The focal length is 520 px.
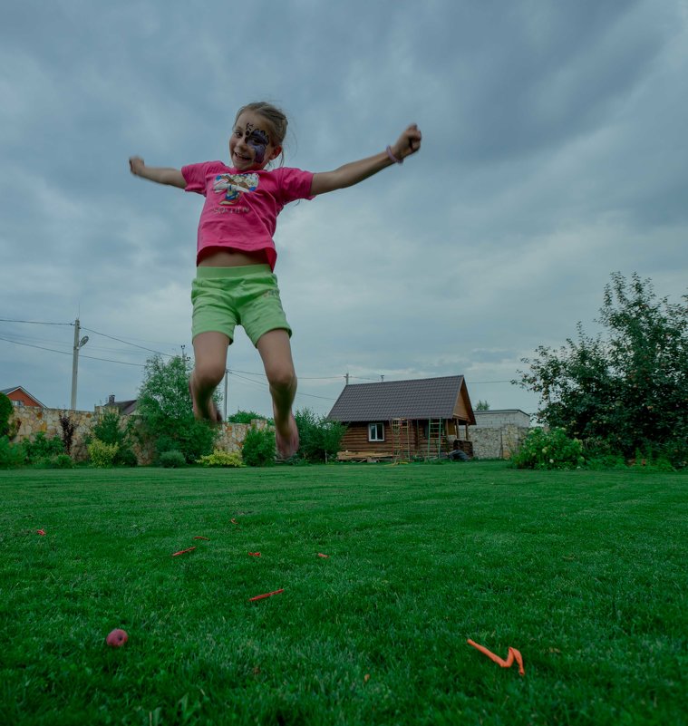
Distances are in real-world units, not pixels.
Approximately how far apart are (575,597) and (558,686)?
38.3 inches

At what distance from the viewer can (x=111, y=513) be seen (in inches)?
193

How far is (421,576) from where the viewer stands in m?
2.67

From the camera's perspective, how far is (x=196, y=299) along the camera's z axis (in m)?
3.03

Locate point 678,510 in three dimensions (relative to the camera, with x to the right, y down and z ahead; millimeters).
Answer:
(3426, 1513, 5328)

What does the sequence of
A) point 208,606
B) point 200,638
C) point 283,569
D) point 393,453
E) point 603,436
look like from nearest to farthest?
point 200,638 → point 208,606 → point 283,569 → point 603,436 → point 393,453

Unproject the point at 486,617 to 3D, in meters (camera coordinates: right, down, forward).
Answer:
(0.56, 1.00, 2.05)

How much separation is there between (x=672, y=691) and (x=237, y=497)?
18.7 feet

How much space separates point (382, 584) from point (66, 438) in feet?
60.0

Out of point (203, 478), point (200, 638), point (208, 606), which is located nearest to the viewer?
point (200, 638)

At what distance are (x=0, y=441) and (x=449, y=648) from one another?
54.7 ft

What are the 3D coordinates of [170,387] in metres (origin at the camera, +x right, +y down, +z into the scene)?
(-6.84, 0.97, 20.56)

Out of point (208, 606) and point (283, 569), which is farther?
point (283, 569)

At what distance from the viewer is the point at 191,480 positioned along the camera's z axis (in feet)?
32.4

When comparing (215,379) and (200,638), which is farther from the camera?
(215,379)

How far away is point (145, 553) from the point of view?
3170 millimetres

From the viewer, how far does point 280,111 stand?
3.26 meters

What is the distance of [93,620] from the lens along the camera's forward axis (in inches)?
78.4

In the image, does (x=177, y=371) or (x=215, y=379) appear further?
(x=177, y=371)

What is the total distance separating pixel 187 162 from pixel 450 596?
121 inches

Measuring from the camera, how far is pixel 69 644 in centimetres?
176

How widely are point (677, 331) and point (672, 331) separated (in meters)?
0.15

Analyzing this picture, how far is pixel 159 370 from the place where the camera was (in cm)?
2105
